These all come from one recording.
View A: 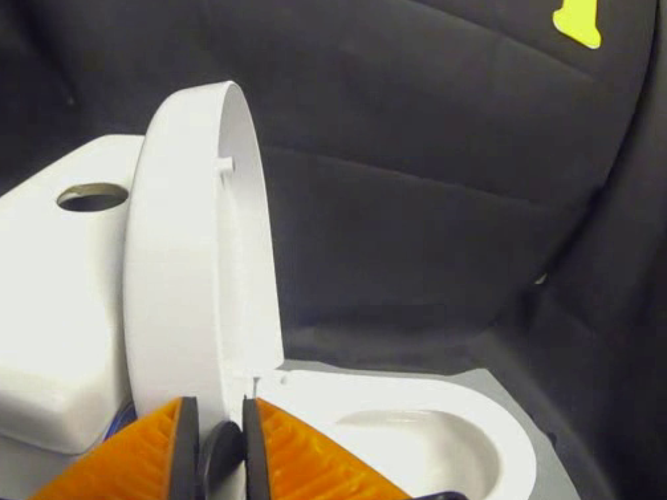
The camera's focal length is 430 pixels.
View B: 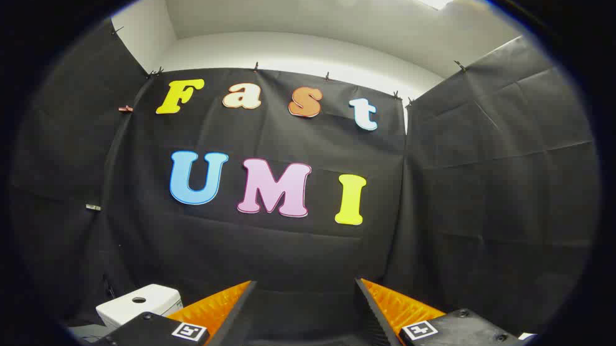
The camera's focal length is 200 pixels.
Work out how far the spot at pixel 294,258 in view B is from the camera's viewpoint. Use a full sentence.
The depth of the spot at pixel 294,258 in view B is 93.5cm.
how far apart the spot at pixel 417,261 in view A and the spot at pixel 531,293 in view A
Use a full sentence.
Taking depth into account, the spot at pixel 417,261 in view A and the spot at pixel 531,293 in view A are 47.7cm apart.
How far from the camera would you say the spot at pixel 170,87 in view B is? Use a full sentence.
The camera sees the spot at pixel 170,87 in view B at a depth of 108.0cm.
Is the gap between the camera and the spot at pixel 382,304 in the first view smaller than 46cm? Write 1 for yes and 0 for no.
0
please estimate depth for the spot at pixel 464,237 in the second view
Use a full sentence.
From where the picture was taken, the spot at pixel 464,237 in the second view is about 66.3cm away.
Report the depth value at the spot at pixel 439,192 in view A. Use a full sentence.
The scene depth at the spot at pixel 439,192 in view A is 93.5cm.
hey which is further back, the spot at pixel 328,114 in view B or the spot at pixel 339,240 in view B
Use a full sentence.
Of the spot at pixel 328,114 in view B and the spot at pixel 339,240 in view B, the one sitting further away is the spot at pixel 328,114 in view B.
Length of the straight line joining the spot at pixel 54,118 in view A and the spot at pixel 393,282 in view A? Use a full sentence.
Measured point to point, the spot at pixel 54,118 in view A and the spot at pixel 393,282 in view A are 87.6cm apart.
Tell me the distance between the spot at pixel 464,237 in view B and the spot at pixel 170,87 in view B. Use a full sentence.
The straight-line distance between the spot at pixel 464,237 in view B and the spot at pixel 170,87 in view B is 199.8cm.
